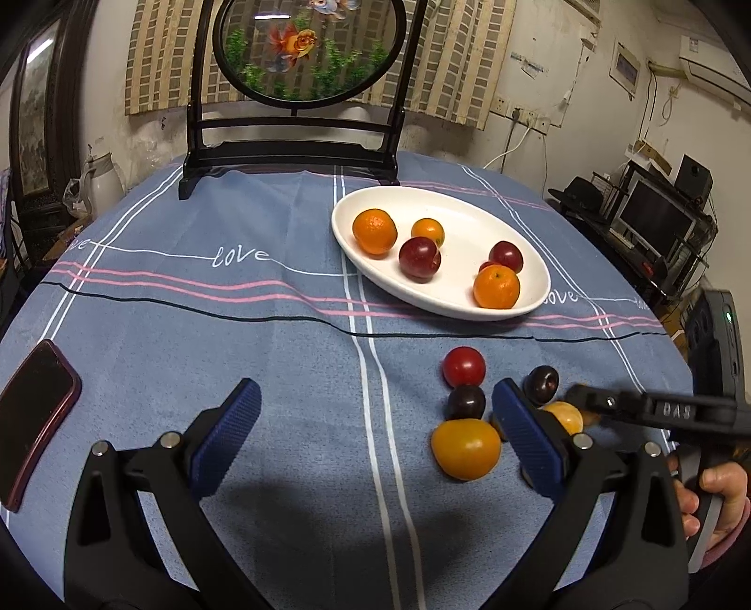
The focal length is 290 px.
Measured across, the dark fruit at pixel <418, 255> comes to 3.9cm.
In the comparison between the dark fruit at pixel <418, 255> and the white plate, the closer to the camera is the dark fruit.
